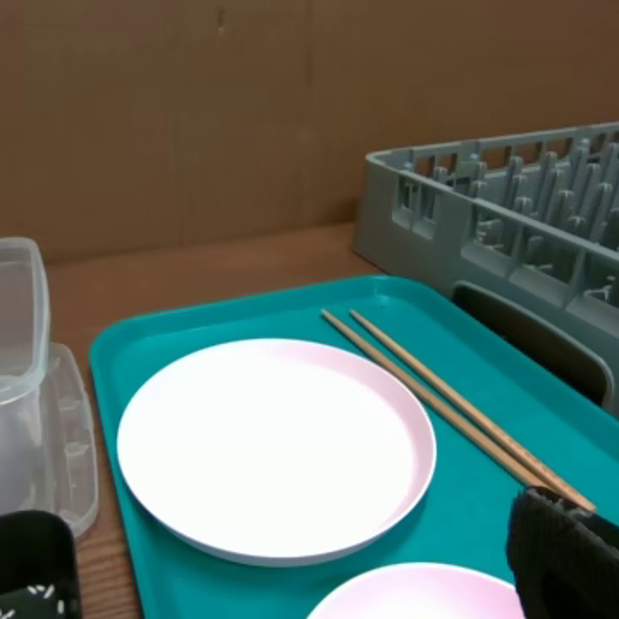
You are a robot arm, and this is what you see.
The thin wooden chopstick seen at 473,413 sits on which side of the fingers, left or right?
The answer is right.

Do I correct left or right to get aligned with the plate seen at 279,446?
Should be right.

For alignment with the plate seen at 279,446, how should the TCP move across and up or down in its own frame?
Move 2.2 cm to the right and 15.4 cm down.

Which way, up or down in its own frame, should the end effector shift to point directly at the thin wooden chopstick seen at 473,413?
The gripper should go down.

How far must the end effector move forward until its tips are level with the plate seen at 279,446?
Around 20.2 cm to go.

